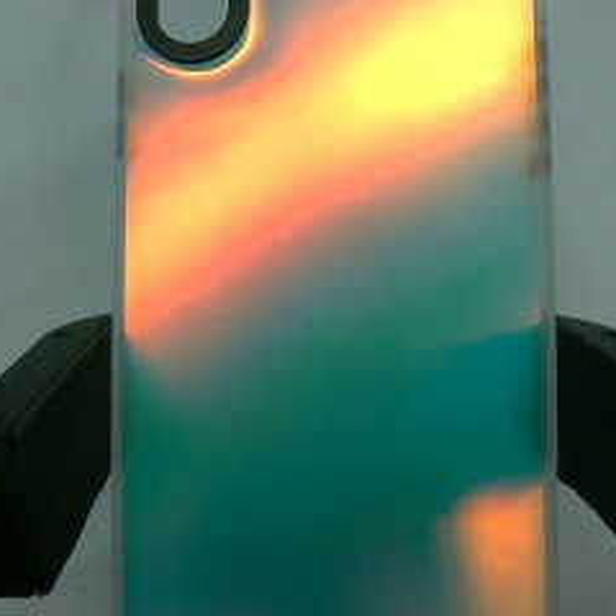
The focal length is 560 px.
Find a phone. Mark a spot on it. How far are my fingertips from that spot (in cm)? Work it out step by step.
Where the fingertips would meet: at (332, 340), depth: about 11.2 cm
Phone: at (332, 453), depth: about 7.6 cm
Forward = object depth - fingertip depth = 7.6 - 11.2 = -3.6 cm
Right of the fingertips: about -0.3 cm
Down from the fingertips: about 1.3 cm
Total distance = sqrt(forward^2 + right^2 + down^2) = sqrt((-3.6)^2 + (-0.3)^2 + 1.3^2) = 3.8 cm
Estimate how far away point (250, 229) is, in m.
0.079
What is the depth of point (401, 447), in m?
0.076
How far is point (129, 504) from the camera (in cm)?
7.7
